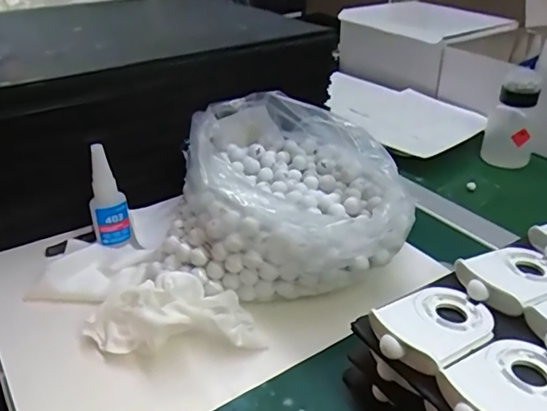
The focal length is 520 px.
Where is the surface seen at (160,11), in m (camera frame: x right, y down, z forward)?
(-0.159, -0.272, 0.731)

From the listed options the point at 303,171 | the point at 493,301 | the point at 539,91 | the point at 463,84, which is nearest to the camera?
the point at 493,301

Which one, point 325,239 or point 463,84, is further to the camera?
point 463,84

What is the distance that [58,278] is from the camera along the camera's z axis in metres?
0.47

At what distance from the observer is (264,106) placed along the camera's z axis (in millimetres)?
591

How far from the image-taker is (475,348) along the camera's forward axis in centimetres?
33.2

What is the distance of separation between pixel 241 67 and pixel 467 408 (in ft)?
1.40

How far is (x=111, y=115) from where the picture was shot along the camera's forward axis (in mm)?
515

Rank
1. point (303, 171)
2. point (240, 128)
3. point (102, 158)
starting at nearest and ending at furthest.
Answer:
point (102, 158) < point (303, 171) < point (240, 128)

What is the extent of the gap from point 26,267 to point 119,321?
150 millimetres

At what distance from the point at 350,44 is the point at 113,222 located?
73.4 cm

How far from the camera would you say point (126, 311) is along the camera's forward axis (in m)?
0.41

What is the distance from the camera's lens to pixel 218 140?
58.5cm

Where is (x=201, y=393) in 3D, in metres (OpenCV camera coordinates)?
(-0.052, 0.136, 0.377)

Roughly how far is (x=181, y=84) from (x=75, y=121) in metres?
0.12

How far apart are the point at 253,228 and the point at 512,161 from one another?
0.45 meters

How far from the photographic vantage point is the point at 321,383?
0.40 meters

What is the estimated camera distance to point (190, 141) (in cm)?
52.1

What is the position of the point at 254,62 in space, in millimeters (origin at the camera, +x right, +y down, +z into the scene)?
(-22, -163, 593)

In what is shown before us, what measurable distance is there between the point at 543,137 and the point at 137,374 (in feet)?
1.94

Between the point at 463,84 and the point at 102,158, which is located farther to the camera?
the point at 463,84

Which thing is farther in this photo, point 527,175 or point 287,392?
point 527,175

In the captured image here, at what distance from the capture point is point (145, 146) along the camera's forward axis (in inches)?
21.89
